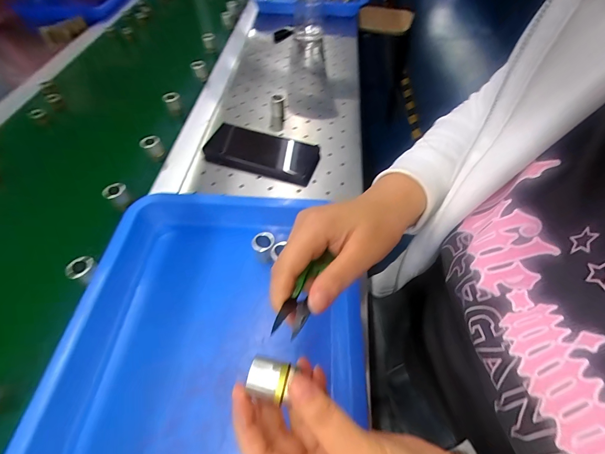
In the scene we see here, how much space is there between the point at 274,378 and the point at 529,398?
5.51 inches

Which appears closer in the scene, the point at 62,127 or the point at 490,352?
the point at 490,352

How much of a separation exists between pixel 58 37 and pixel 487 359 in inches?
38.89

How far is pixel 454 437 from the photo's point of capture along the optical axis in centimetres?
30.7

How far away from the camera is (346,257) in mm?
202

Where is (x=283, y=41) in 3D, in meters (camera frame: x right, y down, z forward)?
(-0.043, -0.416, 0.688)

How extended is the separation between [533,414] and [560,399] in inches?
0.79

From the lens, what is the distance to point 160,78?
0.835m

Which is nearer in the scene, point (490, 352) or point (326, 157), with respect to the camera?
point (490, 352)

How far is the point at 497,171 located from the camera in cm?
20.9

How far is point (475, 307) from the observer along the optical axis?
204mm

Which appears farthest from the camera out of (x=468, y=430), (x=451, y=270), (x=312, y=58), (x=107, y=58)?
(x=107, y=58)

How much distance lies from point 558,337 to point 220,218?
1.028 ft

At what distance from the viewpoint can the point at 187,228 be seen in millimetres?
361

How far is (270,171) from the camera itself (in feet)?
1.423

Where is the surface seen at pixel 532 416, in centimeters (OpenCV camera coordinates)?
(12.3, 10.2, 16.5)

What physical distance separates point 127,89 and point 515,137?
0.979m

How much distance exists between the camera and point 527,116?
0.194m

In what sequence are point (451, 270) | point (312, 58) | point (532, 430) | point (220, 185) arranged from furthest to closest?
1. point (312, 58)
2. point (220, 185)
3. point (451, 270)
4. point (532, 430)

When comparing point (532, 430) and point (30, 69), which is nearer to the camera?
point (532, 430)

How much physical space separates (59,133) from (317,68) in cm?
49.5

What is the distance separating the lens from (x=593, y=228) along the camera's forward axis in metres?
0.169

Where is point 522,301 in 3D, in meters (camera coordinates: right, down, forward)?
(0.136, 0.046, 0.190)
